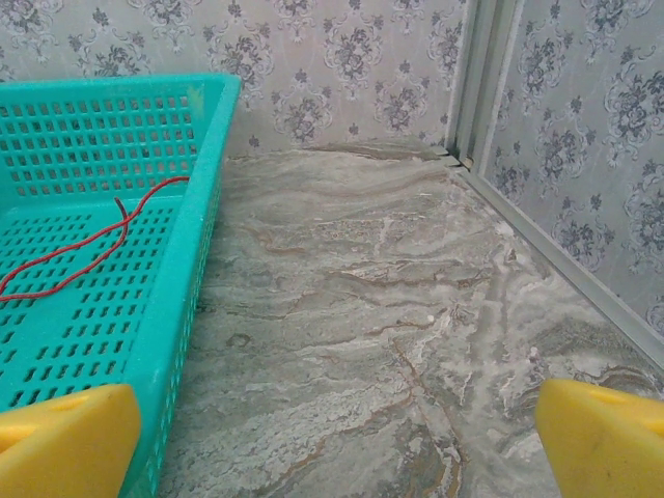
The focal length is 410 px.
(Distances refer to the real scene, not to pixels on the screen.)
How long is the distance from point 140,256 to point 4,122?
0.16 meters

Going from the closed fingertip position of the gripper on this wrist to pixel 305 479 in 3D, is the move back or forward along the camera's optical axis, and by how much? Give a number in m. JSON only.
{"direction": "forward", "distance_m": 0.094}

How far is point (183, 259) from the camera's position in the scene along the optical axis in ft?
0.51

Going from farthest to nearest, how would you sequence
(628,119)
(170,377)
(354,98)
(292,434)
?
(354,98), (628,119), (292,434), (170,377)

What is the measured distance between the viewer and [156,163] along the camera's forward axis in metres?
0.36

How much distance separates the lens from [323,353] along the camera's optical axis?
24.3cm

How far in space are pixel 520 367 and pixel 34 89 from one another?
399 millimetres

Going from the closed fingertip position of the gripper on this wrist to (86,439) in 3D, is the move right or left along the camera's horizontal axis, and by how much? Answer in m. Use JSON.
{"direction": "left", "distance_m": 0.048}

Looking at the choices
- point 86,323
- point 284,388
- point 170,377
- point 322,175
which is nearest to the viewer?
point 170,377

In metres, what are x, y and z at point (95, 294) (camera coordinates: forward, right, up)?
(0.270, -0.159, -0.030)

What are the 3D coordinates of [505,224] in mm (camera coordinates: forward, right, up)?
(344, 147, 21)

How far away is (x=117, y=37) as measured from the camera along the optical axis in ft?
1.19

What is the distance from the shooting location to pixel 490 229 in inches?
13.35

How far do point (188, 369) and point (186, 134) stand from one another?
212 mm

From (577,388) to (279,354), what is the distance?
18.3cm

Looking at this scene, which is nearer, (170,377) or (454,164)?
(170,377)

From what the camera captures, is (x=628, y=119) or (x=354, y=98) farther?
(x=354, y=98)

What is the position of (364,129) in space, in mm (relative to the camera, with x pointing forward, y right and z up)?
(475, 37, 141)

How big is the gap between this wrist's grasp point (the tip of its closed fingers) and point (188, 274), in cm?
8.2

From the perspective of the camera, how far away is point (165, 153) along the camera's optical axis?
14.13 inches

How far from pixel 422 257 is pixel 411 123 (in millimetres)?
236

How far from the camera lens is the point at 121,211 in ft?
1.10

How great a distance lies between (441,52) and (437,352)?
0.35 meters

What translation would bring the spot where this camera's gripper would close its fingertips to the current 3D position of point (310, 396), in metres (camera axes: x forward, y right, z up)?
(0.128, -0.013, -0.045)

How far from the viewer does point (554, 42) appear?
0.36 meters

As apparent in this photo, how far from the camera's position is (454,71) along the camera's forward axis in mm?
459

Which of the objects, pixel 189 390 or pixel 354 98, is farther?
pixel 354 98
